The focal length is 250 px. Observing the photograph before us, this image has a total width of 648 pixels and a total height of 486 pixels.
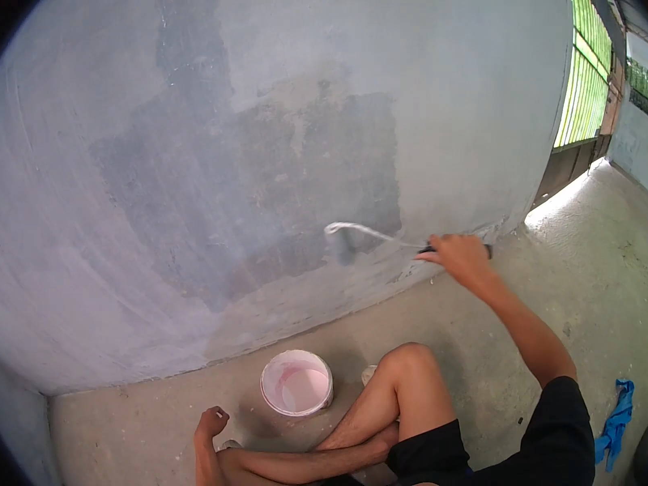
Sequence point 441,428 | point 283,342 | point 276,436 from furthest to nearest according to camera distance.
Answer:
point 283,342 > point 276,436 > point 441,428

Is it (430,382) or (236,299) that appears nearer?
(430,382)

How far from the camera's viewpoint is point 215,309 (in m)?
0.535

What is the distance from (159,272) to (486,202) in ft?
2.879

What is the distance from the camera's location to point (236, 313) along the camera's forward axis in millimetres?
575

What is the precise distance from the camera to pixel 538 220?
0.966 metres

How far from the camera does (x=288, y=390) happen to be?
62.4cm

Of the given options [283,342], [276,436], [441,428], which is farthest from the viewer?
[283,342]

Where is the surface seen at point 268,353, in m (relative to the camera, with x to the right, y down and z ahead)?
(-0.183, 0.357, 0.747)

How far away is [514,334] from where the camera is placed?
29.7cm

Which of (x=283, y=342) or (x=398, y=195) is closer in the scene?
(x=398, y=195)

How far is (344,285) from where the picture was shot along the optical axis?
0.663m

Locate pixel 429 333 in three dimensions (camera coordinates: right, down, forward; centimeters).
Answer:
(33.5, 29.0, 71.0)

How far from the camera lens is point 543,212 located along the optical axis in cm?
101.6

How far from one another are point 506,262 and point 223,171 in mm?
1031

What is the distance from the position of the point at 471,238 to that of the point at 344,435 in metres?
0.504

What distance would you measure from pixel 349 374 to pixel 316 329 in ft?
0.611

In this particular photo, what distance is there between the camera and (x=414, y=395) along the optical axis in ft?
1.420

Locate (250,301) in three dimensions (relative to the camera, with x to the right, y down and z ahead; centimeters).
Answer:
(-17.4, 13.6, 56.1)

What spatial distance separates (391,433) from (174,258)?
1.996 feet

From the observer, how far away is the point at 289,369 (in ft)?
2.059

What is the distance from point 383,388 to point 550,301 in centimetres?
81.2

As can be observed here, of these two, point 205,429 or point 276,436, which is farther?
point 276,436
